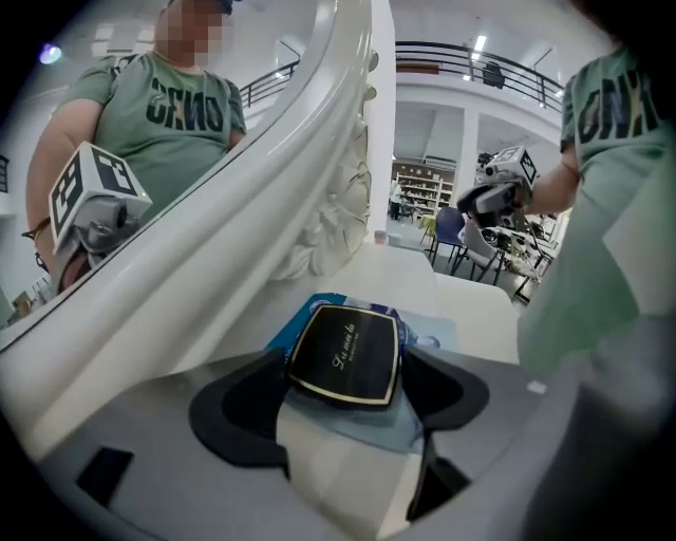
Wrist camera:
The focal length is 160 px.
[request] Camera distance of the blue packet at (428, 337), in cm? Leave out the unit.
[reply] 12.5
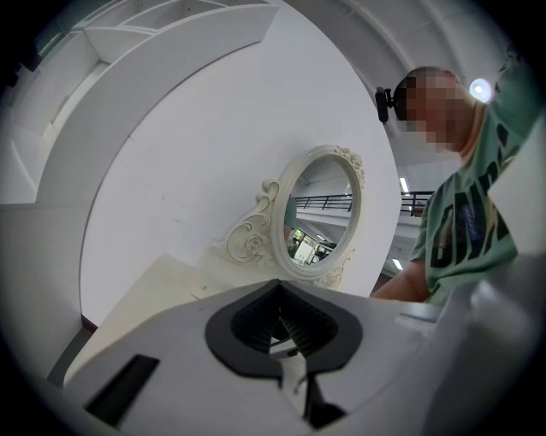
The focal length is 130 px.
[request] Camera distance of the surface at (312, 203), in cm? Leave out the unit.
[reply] 58.6
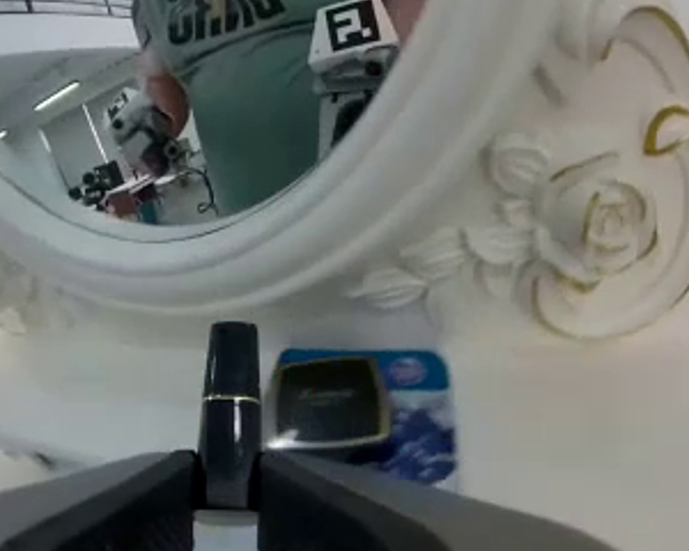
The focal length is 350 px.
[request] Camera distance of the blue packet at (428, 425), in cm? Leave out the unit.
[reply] 19.3
